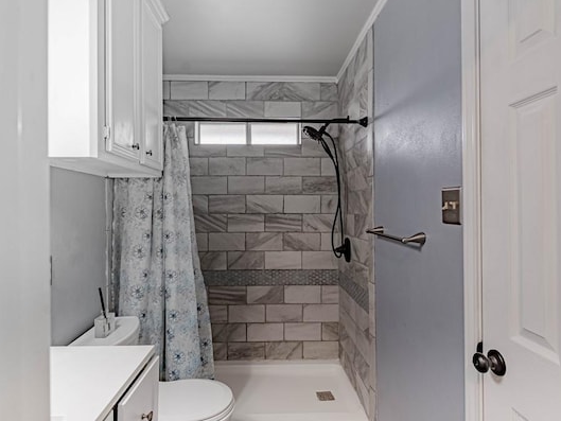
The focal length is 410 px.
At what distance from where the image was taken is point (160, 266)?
2.40 metres

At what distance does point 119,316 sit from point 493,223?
2.04 meters

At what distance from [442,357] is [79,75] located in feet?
5.11

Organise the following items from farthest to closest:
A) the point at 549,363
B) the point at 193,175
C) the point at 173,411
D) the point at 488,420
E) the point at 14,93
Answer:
the point at 193,175
the point at 173,411
the point at 488,420
the point at 549,363
the point at 14,93

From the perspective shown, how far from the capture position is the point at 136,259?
93.1 inches

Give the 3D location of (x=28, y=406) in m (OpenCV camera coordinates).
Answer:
(-0.20, 0.16, 0.32)

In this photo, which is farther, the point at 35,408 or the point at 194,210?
the point at 194,210

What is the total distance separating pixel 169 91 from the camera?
3.15 metres

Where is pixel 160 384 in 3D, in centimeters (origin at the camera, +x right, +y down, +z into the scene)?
(-64, 93, 219)

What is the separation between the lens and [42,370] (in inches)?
13.8

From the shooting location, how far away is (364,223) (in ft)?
7.91

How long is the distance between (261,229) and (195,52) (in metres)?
1.35

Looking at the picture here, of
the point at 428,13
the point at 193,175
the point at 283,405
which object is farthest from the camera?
the point at 193,175

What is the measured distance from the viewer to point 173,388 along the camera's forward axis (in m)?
2.14

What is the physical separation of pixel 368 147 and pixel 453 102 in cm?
98

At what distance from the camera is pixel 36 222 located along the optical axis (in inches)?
12.9

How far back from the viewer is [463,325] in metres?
1.25

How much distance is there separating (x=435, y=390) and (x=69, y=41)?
1.74 m

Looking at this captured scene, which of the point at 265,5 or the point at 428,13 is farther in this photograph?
the point at 265,5

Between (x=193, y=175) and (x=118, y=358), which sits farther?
(x=193, y=175)

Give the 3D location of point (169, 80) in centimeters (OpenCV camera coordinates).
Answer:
(-86, -101, 314)

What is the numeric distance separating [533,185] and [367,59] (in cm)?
157

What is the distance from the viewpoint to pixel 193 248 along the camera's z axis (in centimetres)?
255
